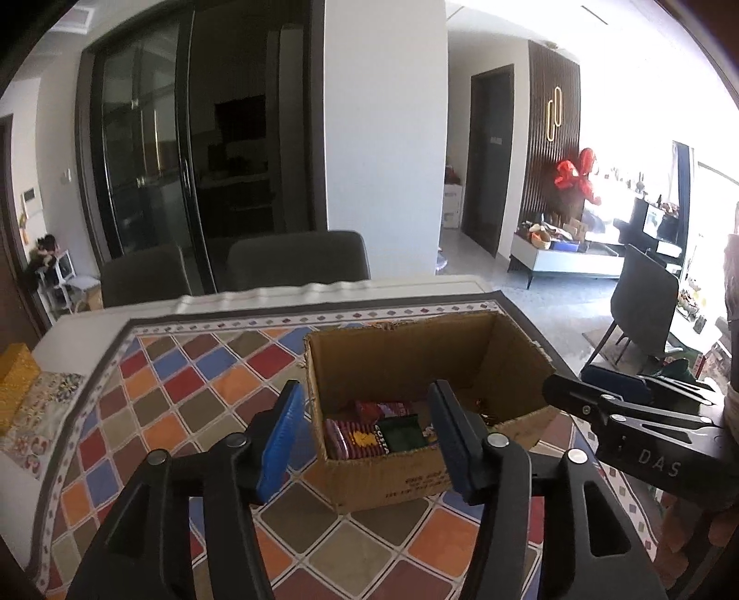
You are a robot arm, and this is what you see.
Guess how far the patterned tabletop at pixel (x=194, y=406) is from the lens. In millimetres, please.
~367 millimetres
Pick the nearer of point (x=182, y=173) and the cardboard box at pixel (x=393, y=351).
the cardboard box at pixel (x=393, y=351)
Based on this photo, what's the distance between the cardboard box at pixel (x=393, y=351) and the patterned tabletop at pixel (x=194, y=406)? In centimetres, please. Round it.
~32 centimetres
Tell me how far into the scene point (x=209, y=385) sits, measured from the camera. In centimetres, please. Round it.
~41 centimetres
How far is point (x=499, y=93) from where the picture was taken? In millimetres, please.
~2066 millimetres
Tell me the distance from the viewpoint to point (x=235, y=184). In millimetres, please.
~2323 millimetres
